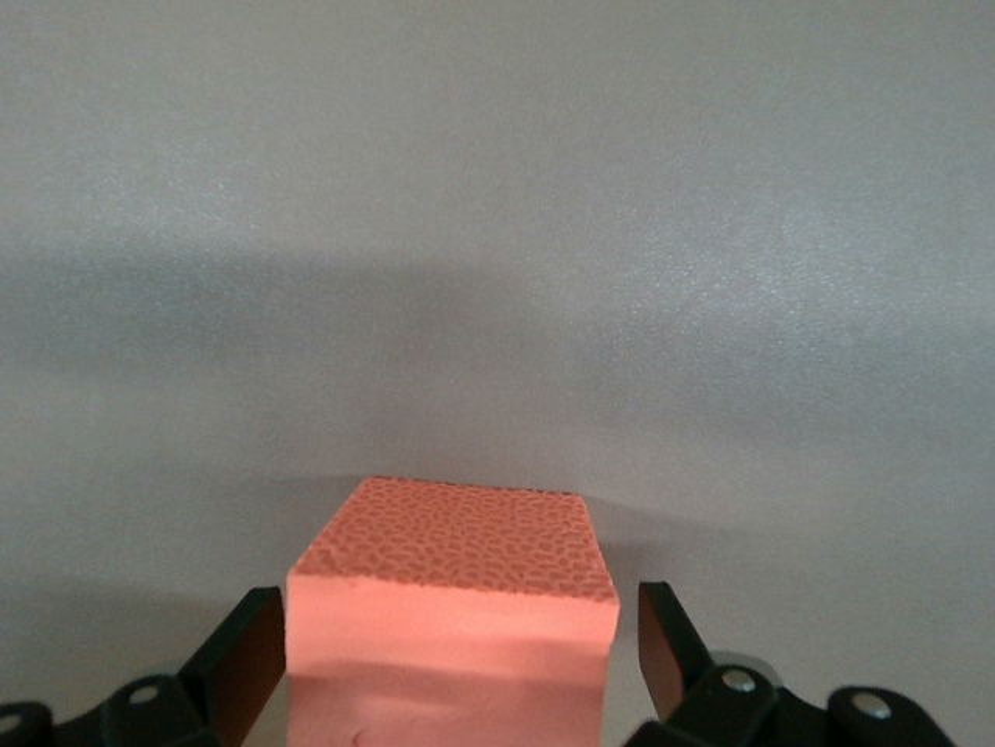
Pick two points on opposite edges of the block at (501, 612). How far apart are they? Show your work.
Real span ≈ 5.9 cm
Endpoints: (288, 612), (617, 612)
Apparent span = 617 - 288 = 329 px
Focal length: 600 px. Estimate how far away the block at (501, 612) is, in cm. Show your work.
Distance from the camera = focal length * real span / apparent span = 600 * 5.9 / 329 = 10.8 cm
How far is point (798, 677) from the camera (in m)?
0.172
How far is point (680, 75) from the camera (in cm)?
15.1
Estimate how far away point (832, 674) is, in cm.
17.2
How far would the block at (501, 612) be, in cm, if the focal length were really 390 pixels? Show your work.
Distance from the camera = focal length * real span / apparent span = 390 * 5.9 / 329 = 7.0 cm
